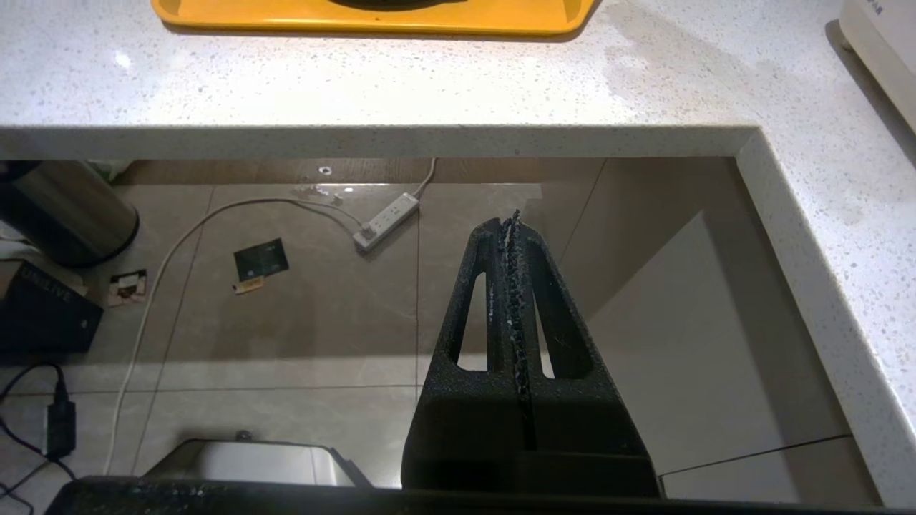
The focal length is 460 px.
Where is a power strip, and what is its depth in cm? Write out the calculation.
Position in the image: (380, 226)
Edges: (356, 246), (414, 197)
Apparent size = sqrt((414 - 356)^2 + (246 - 197)^2) = 76 px
Actual size: about 22.1 cm
Distance from the camera = focal length * actual size / apparent size = 460 * 22.1 / 76 = 133.8 cm
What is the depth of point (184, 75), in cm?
37.2
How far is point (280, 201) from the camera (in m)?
1.332
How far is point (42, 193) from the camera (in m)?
1.028
